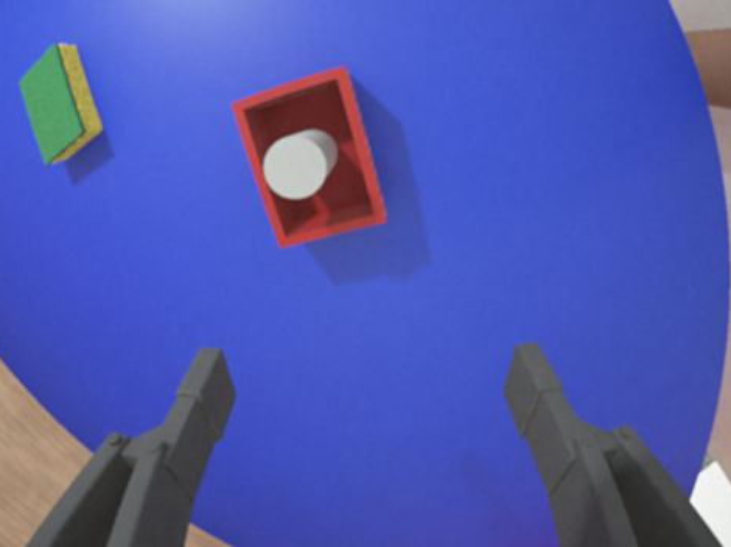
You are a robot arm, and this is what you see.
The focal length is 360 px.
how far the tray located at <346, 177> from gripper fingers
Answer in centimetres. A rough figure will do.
16 centimetres

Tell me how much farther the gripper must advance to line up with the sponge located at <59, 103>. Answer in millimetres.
134 millimetres

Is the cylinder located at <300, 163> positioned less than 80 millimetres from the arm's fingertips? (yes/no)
no

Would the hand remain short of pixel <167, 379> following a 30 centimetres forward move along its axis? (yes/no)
no

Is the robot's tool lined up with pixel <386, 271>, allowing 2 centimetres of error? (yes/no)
no

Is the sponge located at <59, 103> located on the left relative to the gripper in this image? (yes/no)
yes

